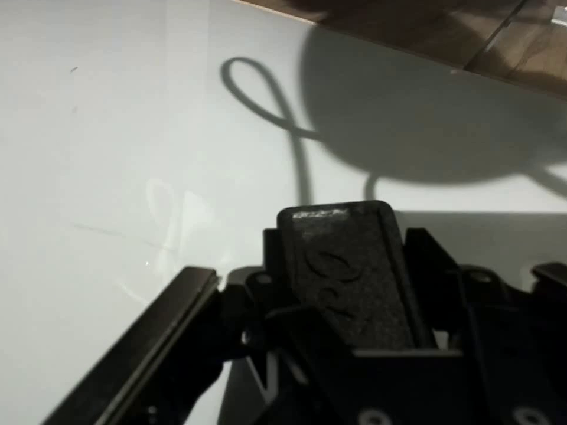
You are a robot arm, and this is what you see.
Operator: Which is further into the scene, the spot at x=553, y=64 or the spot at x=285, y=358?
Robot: the spot at x=553, y=64
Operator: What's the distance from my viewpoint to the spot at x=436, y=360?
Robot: approx. 9.5 centimetres
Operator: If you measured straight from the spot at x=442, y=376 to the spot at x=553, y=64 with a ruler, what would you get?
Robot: approx. 57.1 centimetres
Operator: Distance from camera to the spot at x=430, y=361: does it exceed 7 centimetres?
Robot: yes
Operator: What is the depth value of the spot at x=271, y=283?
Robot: approx. 12.1 centimetres
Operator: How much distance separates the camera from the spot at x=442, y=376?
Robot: approx. 9.0 centimetres
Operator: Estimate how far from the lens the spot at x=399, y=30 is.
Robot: approx. 56.6 centimetres
